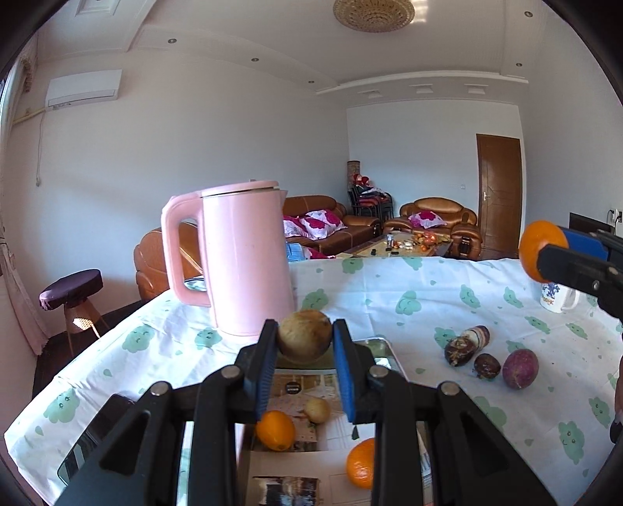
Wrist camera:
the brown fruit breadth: 0.025 m
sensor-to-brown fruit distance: 0.104 m
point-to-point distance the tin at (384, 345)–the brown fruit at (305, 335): 0.182 m
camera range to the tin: 0.251 m
